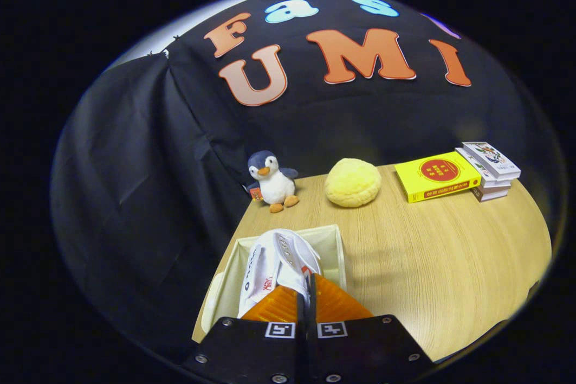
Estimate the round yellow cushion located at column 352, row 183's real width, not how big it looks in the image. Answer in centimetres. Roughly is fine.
15 centimeters
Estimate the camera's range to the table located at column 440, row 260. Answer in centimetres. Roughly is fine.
30 centimeters
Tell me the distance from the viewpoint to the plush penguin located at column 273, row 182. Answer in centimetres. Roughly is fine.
57 centimeters
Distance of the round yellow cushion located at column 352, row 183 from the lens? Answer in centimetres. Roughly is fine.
46 centimeters
